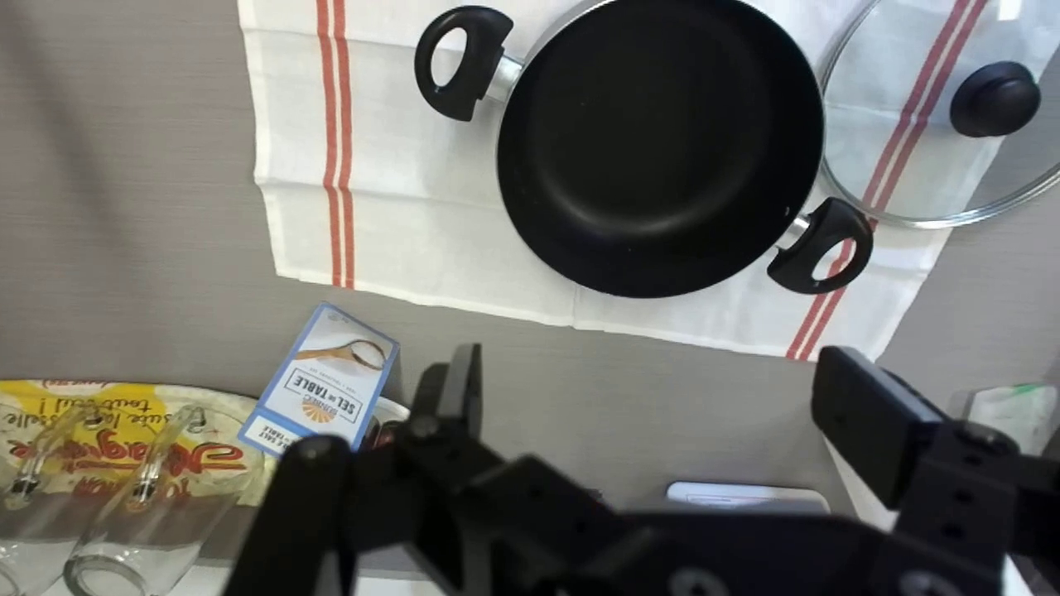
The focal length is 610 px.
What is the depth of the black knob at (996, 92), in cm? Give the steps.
Physical span ≈ 5.9 cm
Edge pixels: (996, 63), (996, 136)
Span in pixels = 136 - 63 = 73 px
Distance = focal length × physical span / span in pixels = 610 × 5.9 / 73 = 49.3 cm
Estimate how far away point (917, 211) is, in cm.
57.6
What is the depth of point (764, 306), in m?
0.647
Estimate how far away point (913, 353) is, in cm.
66.6
